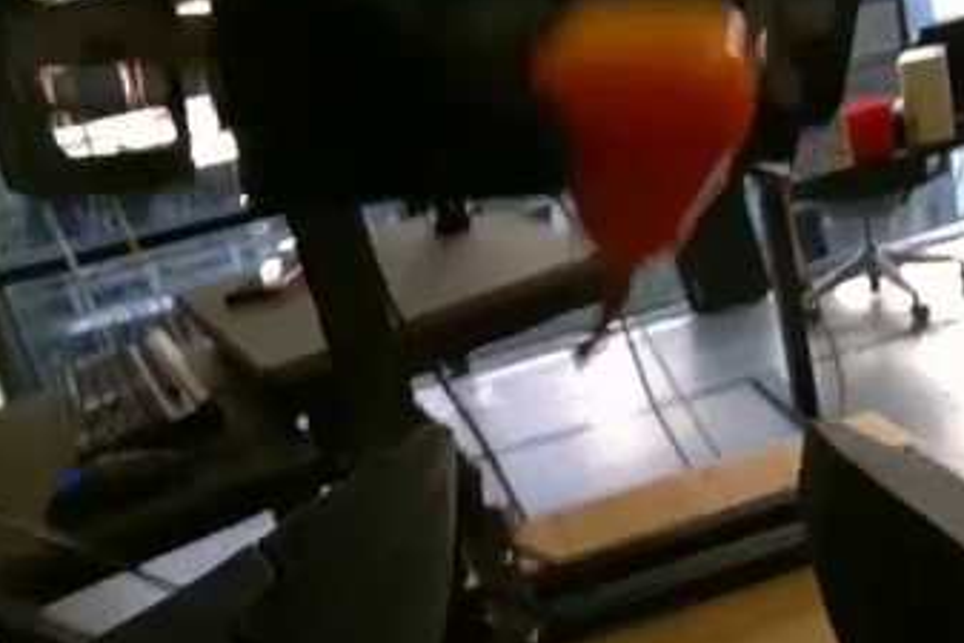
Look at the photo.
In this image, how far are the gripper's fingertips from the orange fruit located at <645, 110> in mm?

41mm

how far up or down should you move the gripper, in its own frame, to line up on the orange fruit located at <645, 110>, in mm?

up: 37mm

